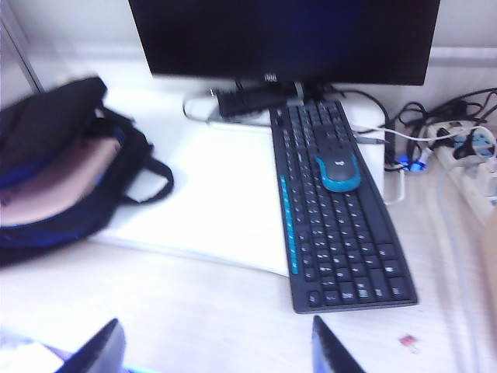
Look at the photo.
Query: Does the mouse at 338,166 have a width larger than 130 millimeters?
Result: nope
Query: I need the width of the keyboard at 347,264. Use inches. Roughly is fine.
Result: about 6 inches
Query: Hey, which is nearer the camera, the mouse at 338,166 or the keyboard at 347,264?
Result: the keyboard
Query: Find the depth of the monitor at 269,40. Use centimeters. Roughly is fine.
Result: about 63 centimeters
